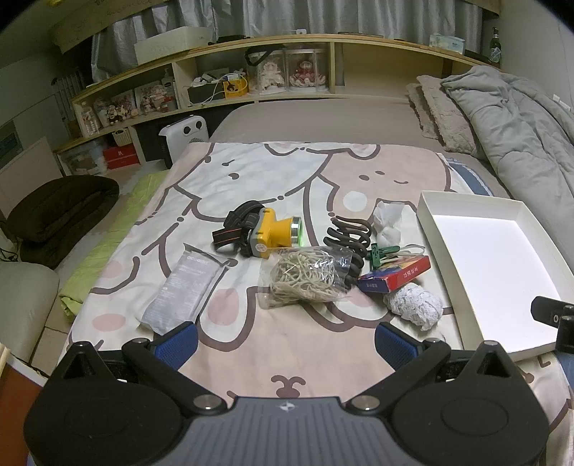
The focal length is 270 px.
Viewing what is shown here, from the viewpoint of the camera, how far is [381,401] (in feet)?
0.198

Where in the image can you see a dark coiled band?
(346, 238)

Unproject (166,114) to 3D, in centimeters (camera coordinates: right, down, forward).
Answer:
(-58.0, -71.4, 106.1)

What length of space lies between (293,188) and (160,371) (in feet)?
1.599

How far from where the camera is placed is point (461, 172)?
1.807ft

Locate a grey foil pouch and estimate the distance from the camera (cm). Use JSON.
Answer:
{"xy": [184, 286], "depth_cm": 32.8}

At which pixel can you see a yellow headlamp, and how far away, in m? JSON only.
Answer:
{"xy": [267, 233], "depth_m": 0.384}

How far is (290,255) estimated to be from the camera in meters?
0.346

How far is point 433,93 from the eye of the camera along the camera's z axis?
0.734 meters

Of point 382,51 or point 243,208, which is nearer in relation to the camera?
point 243,208

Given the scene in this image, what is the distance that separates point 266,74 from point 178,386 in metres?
1.294

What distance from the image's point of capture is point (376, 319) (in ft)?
1.038

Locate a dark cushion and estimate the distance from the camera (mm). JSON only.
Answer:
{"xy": [60, 212], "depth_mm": 734}

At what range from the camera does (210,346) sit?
0.292m

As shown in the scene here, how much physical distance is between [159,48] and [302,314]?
1.222m

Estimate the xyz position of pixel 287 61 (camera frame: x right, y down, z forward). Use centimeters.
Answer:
(0.7, -91.0, 96.6)

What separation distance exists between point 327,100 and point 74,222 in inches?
44.83

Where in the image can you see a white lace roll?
(414, 303)

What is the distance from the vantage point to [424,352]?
0.275 ft

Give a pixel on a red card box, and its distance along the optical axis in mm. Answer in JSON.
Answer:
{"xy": [396, 274], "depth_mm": 307}

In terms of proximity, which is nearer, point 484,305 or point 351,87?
point 484,305

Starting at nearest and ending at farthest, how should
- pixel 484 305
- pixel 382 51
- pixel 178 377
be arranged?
pixel 178 377 < pixel 484 305 < pixel 382 51

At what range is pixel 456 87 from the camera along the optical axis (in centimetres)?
62.1
